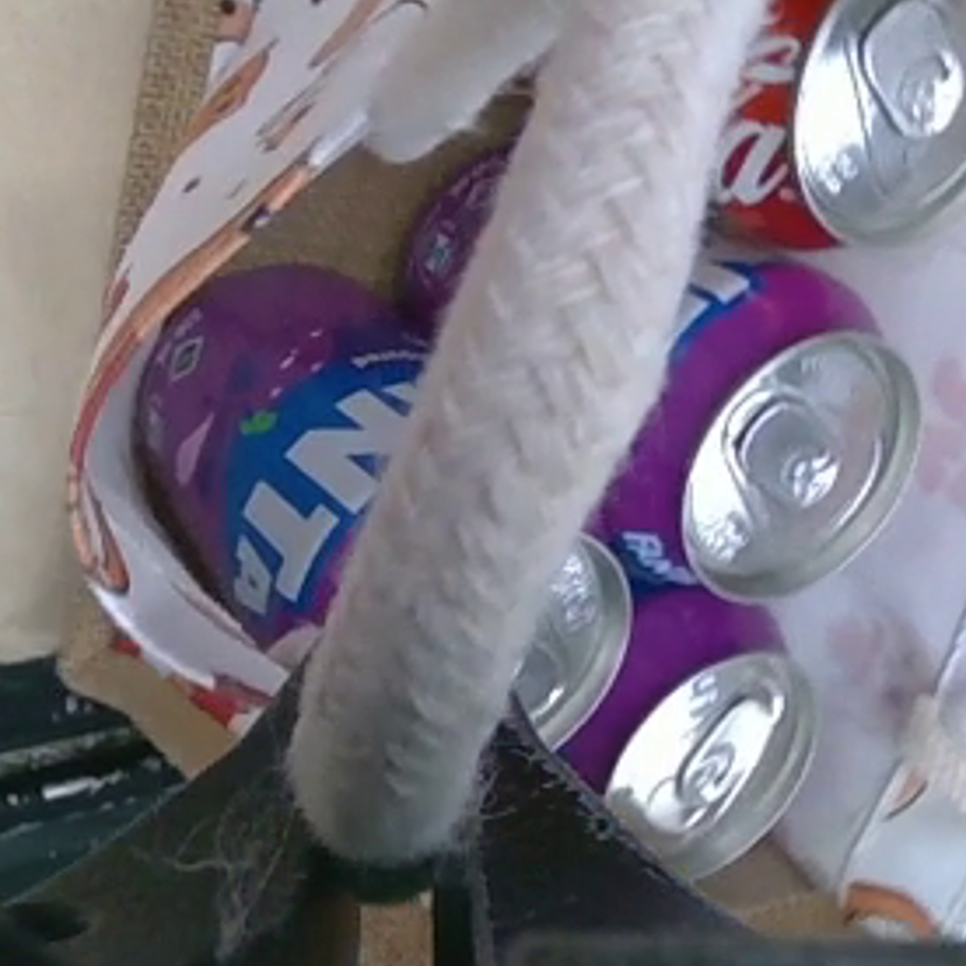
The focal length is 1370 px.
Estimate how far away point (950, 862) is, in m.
0.269
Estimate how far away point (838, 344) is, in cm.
23.8
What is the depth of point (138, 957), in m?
0.066
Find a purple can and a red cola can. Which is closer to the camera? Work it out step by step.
Purple can: at (771, 460), depth ≈ 24.1 cm
Red cola can: at (897, 75), depth ≈ 21.5 cm
Comparison: 21.5 < 24.1
Answer: red cola can
